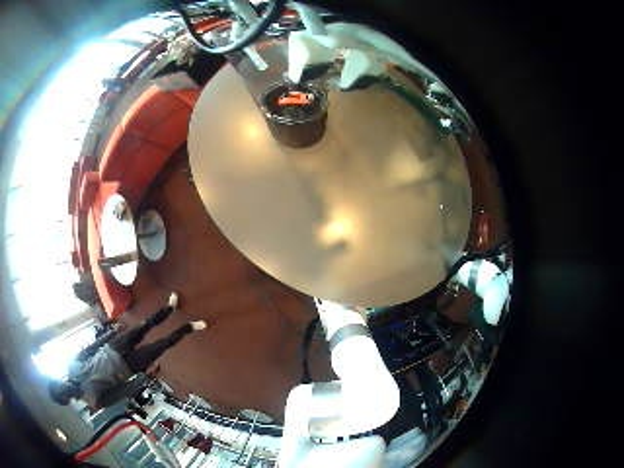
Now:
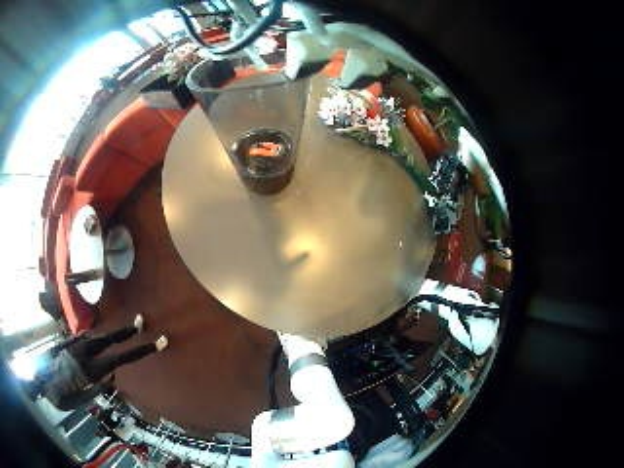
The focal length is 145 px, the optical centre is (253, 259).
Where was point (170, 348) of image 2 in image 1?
[205, 328]
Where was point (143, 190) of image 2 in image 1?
[169, 173]
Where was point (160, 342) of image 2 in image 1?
[194, 320]
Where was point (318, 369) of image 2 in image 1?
[361, 340]
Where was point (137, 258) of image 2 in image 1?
[169, 240]
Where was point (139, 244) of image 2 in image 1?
[170, 227]
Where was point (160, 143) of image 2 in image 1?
[180, 125]
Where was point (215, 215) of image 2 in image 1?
[248, 176]
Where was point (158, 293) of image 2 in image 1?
[192, 273]
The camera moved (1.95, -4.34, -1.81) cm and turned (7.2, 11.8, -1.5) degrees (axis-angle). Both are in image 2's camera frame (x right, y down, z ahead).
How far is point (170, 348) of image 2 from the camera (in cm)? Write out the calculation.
Match in image 1: (205, 328)
Lens distortion: too large to triangulate
Depth ≈ 128.3 cm
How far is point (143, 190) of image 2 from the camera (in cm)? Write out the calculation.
Match in image 1: (169, 173)
Lens distortion: too large to triangulate
Depth ≈ 115.0 cm
